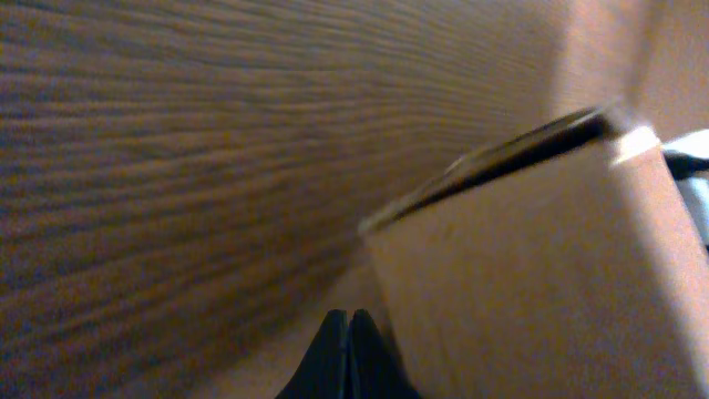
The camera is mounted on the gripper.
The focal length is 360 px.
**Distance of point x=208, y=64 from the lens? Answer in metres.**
0.07 m

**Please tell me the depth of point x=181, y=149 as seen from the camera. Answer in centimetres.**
7 cm

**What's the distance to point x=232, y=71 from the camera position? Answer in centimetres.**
7 cm

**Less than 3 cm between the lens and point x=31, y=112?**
no

